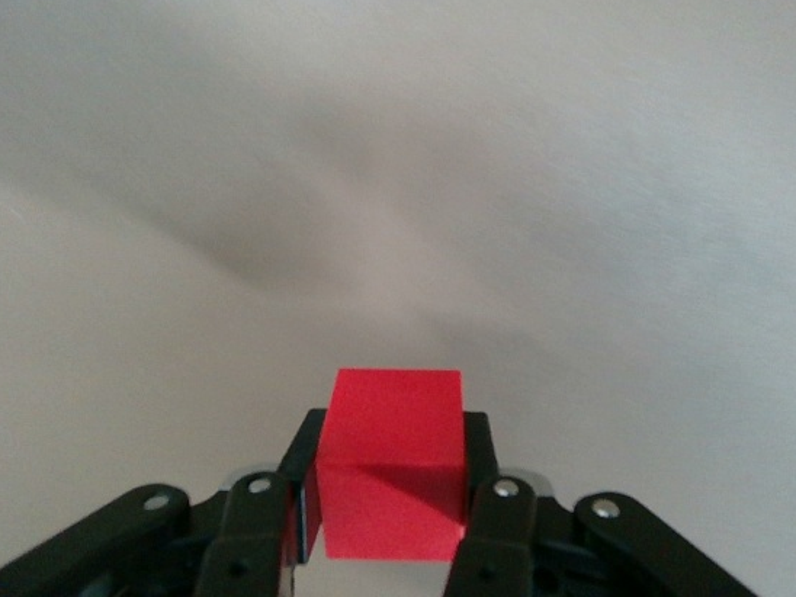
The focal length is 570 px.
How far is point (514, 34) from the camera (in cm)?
19.3
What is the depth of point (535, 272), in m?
0.23
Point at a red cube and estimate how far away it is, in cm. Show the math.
Location: (392, 437)
Edge pixels: (391, 369), (391, 558)
Span in the image = 558 - 369 = 189 px
Real span ≈ 4.7 cm
Distance = focal length · real span / span in the image = 570 · 4.7 / 189 = 14.2 cm
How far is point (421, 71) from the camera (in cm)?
19.7
